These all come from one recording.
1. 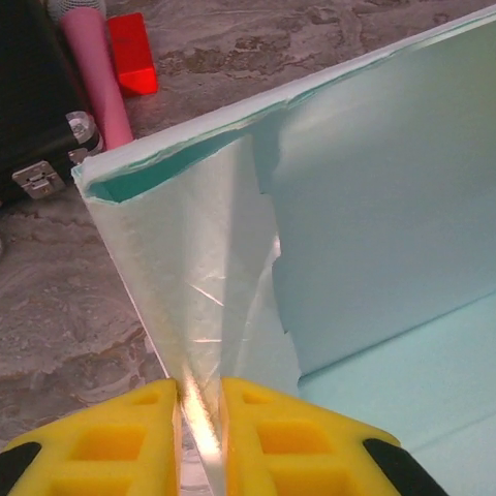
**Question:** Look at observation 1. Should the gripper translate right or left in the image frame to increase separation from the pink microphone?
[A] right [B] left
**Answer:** A

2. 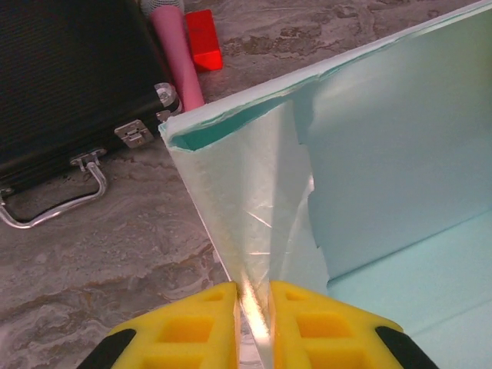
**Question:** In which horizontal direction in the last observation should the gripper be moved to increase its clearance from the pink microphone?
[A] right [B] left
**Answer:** A

